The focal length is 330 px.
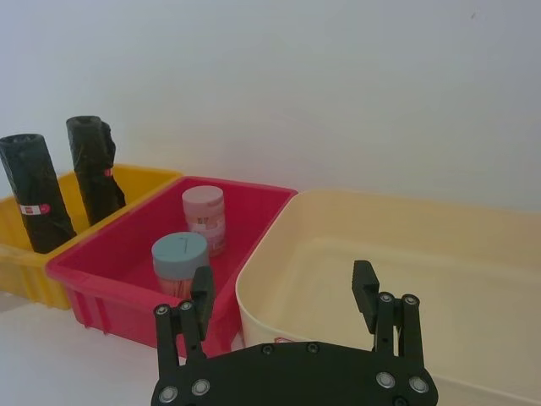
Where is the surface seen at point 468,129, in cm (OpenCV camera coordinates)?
(24.3, -9.0, 40.7)

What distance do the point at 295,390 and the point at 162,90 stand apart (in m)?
0.52

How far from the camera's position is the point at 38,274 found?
0.32 m

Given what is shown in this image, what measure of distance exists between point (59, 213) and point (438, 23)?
476 millimetres

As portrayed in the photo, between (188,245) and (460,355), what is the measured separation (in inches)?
10.40

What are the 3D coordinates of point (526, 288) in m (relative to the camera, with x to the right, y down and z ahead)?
(0.286, 0.096, 0.370)

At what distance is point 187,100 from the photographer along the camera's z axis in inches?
20.50

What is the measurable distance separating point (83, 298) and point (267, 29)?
14.95 inches

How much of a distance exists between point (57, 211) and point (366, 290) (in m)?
0.35

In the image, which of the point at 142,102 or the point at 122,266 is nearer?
the point at 122,266

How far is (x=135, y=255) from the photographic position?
39.9 centimetres

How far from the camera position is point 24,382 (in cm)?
27.3

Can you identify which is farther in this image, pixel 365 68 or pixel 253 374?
pixel 365 68

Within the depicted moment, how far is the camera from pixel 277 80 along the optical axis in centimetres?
46.2

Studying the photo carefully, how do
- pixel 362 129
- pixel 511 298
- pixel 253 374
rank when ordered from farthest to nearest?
pixel 362 129
pixel 511 298
pixel 253 374

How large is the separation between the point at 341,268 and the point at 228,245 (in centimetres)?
15.0

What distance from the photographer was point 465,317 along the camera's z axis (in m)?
0.34

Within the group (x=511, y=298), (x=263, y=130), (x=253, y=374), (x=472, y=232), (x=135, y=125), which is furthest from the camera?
(x=135, y=125)

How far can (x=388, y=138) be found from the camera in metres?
0.45

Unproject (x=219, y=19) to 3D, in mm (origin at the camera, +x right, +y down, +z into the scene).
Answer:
(-71, -248, 447)

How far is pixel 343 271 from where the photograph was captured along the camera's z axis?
15.84 inches

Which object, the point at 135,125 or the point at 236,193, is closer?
the point at 236,193

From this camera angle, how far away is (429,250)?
0.42 metres
